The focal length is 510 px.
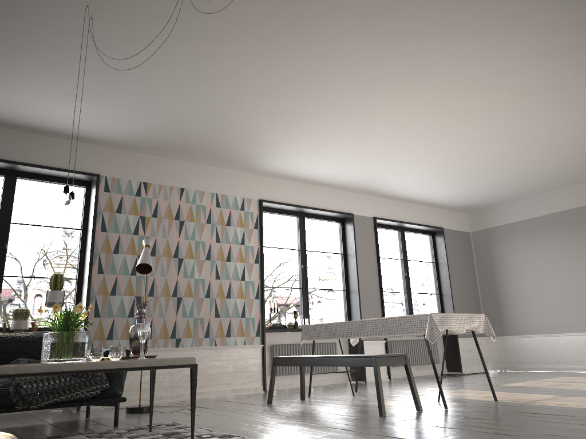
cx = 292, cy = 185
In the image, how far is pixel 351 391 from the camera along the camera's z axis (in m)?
6.28

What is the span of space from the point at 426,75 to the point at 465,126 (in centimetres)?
148

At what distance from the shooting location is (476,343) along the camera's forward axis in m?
4.88

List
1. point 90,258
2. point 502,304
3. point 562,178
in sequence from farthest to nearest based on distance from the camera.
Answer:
point 502,304 > point 562,178 > point 90,258

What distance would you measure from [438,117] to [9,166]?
4.86 meters

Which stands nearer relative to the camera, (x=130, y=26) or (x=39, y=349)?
(x=130, y=26)

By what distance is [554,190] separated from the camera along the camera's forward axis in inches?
350

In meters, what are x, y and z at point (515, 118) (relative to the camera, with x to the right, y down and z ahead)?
(2.60, -0.78, 5.92)

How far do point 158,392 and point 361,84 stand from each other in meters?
4.14

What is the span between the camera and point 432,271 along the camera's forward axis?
32.0 ft

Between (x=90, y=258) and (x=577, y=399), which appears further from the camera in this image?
(x=90, y=258)

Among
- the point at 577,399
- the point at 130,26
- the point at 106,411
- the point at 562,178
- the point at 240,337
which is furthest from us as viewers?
the point at 562,178

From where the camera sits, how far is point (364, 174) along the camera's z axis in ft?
25.1

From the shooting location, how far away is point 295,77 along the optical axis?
15.9ft

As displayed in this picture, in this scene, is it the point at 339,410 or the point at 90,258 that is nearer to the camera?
the point at 339,410

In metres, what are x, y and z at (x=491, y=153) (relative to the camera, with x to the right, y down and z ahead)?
(2.75, -0.44, 7.01)

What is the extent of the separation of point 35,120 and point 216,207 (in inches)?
97.8

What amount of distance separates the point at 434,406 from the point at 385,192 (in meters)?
4.55

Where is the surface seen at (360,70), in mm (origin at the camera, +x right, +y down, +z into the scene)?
(632, -1076, 4761)

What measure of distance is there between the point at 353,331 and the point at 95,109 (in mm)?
3542

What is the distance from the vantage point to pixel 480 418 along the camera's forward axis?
3657 millimetres

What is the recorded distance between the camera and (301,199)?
25.9 ft

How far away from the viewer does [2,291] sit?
31915 mm
